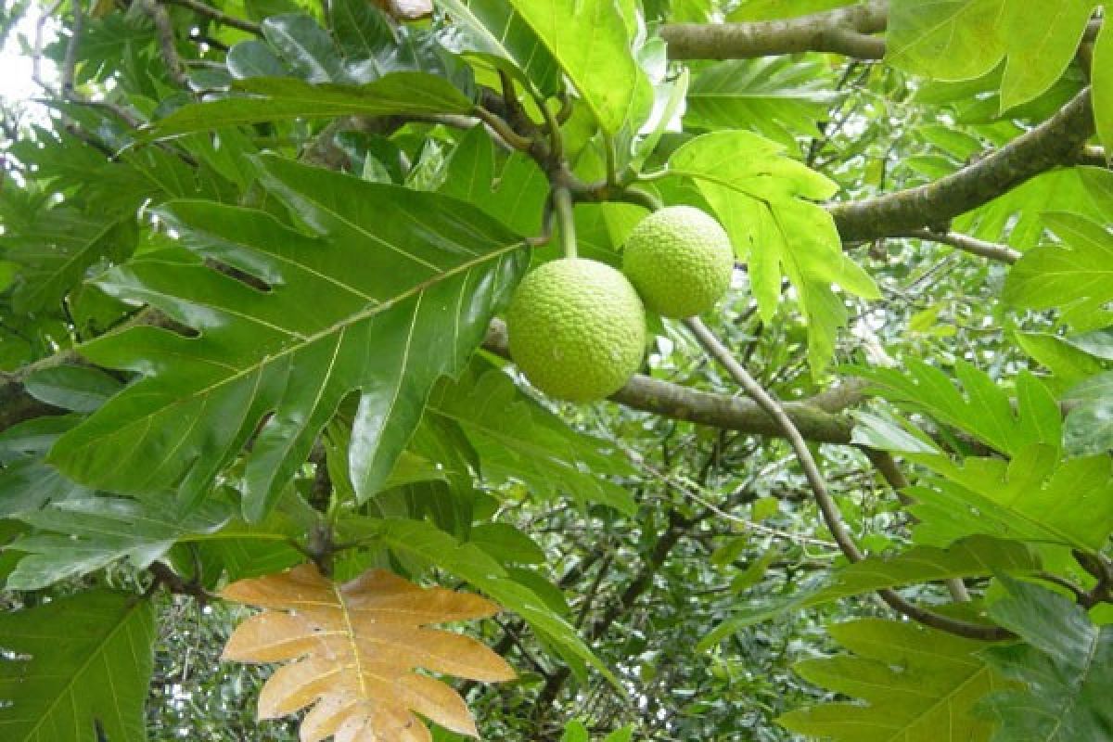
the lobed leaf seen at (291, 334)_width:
26.9 cm
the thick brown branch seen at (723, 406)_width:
3.5 cm
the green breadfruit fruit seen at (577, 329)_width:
11.8 cm
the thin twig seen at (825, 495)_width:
1.7 cm
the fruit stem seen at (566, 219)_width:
1.5 cm
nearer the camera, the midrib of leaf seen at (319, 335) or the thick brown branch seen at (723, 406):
the midrib of leaf
